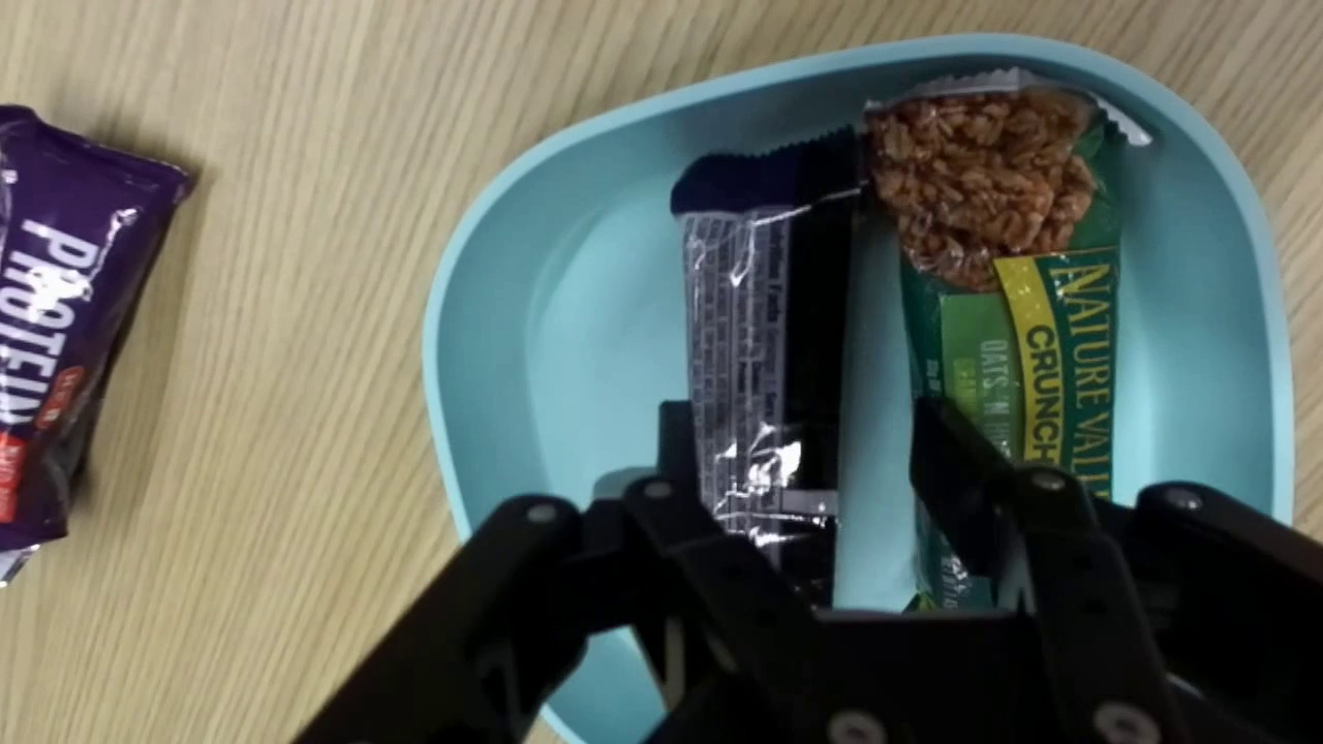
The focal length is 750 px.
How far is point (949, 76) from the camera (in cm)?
15.9
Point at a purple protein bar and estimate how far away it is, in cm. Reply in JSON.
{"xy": [71, 310], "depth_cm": 20.5}
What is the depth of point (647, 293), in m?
0.199
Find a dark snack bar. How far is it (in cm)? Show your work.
Position in the image: (769, 351)
Endpoints: (688, 354), (842, 365)
Apparent span = √((842 - 688)² + (365 - 354)²) = 154 px
True span ≈ 3.6 cm
Depth = focal length · true span / apparent span = 750 · 3.6 / 154 = 17.5 cm
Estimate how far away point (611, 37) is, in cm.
18.4
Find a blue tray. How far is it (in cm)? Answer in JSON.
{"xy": [600, 310], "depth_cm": 20.3}
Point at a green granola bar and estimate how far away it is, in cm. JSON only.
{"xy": [1017, 351], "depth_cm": 16.1}
